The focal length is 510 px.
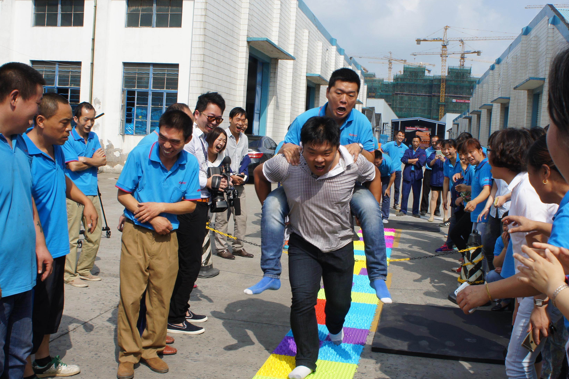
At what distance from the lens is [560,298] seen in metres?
1.57

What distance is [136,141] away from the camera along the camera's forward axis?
1865cm

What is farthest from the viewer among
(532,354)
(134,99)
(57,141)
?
(134,99)

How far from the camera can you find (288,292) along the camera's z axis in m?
6.14

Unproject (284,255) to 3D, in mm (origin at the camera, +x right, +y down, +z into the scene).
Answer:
(0, 1065, 8181)

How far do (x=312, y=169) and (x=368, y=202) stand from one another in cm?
59

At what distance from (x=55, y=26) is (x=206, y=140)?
16.2 m

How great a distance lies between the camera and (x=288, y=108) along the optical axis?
26.4 meters

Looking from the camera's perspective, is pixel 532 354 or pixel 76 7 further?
pixel 76 7

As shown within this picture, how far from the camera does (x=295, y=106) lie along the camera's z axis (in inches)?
1097

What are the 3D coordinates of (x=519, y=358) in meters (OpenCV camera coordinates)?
(1.35, 0.97, 2.86)

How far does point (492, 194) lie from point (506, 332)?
2.14m

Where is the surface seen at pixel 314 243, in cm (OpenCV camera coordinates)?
(23, 41, 389)

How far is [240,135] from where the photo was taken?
7.56m

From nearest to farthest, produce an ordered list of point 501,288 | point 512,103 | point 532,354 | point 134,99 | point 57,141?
point 501,288, point 532,354, point 57,141, point 134,99, point 512,103

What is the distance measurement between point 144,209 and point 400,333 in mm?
2632

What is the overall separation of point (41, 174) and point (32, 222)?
32.9 inches

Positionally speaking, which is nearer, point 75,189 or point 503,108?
point 75,189

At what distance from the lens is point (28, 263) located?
113 inches

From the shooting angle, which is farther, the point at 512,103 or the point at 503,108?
the point at 503,108

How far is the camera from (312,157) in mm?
3624

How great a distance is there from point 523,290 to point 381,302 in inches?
145

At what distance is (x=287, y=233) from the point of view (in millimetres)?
4087
